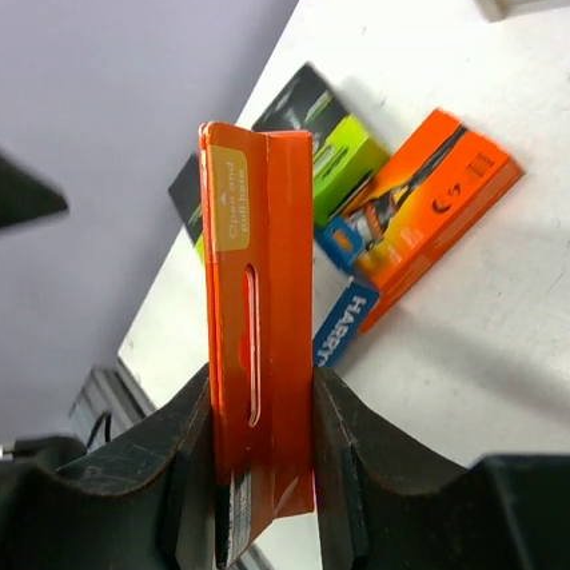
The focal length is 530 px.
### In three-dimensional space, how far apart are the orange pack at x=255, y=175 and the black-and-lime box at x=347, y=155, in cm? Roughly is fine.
36 centimeters.

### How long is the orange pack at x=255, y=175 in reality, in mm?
94 millimeters.

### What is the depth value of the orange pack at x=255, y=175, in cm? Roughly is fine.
12 centimeters.

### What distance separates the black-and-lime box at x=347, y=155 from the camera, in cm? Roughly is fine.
45 centimeters.

